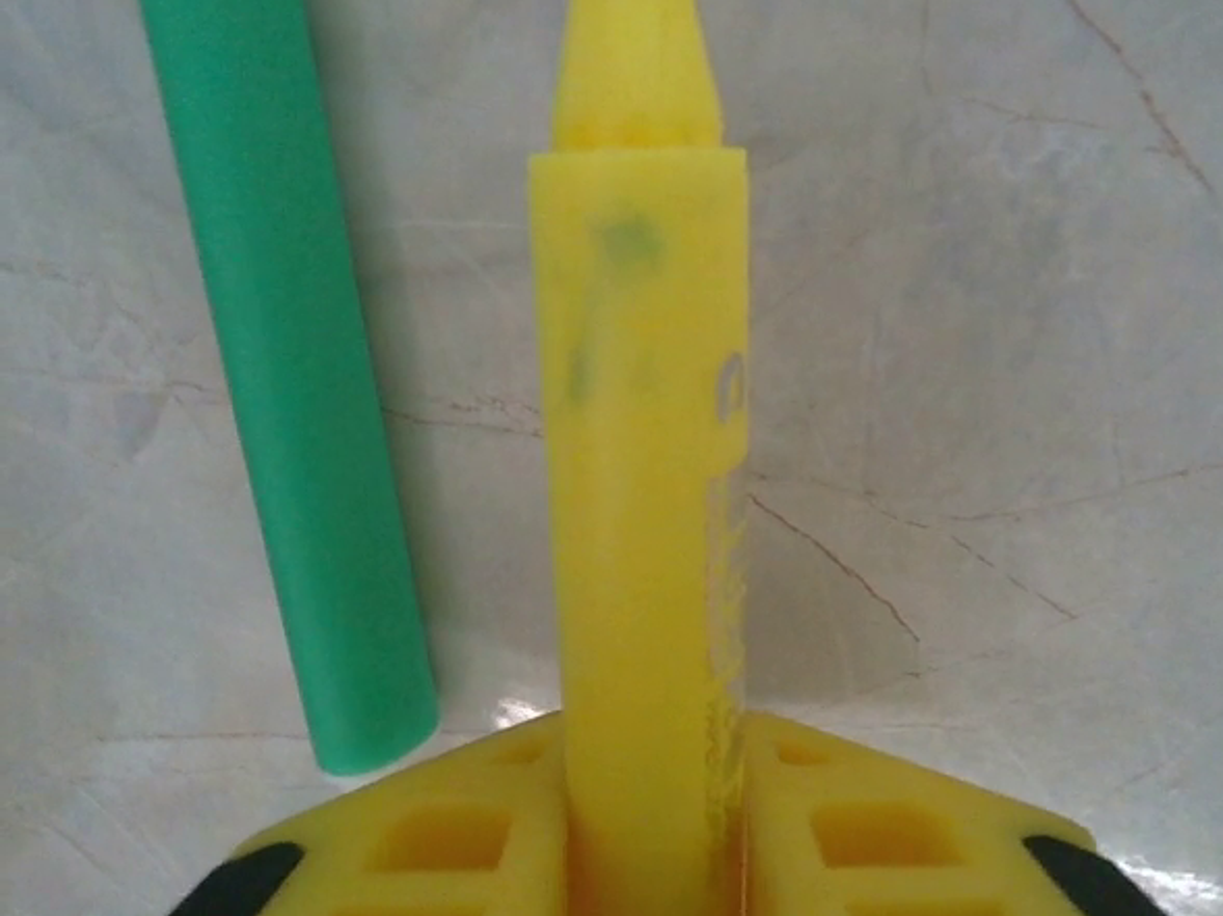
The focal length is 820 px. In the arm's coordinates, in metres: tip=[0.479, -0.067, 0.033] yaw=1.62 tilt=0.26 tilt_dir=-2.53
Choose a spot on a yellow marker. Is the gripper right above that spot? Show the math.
Yellow marker: pixel (638, 194)
Where the gripper would land: (659, 755)
Offset right in the image: about 0.002 m
Offset up in the image: about 0.060 m
Image right, in the arm's axes = (cos(yaw), sin(yaw)) = (cos(1.62), sin(1.62)) = (-0.049, 0.999)
Image up, in the arm's axes = (-sin(yaw), cos(yaw)) = (-0.999, -0.049)
Move = offset right * image right + offset up * image up = 0.002 * (-0.049, 0.999) + 0.060 * (-0.999, -0.049) = (-0.060, -0.001) m
Goal = tip + move = (0.479, -0.067) + (-0.060, -0.001) = (0.419, -0.068) m
Distance to move = sqrt((-0.060)^2 + (-0.001)^2) = 0.060 m
Lined up (within 0.02 m)? 0.060 >= 0.02, so no
